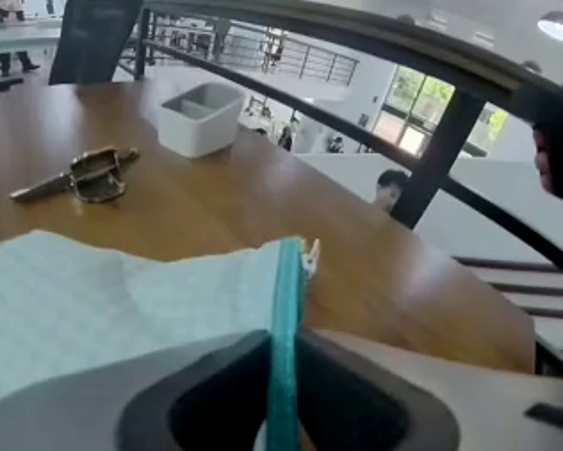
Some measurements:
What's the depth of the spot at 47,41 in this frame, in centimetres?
103.1 centimetres, roughly.
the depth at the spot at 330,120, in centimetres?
I'd say 57.2 centimetres.
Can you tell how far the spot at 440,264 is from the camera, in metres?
Around 0.331 metres.
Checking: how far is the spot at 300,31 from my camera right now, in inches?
Roughly 20.3 inches.
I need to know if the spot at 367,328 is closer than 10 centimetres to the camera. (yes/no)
No.
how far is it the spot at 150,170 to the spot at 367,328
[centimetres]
Roughly 31.9 centimetres in a straight line.
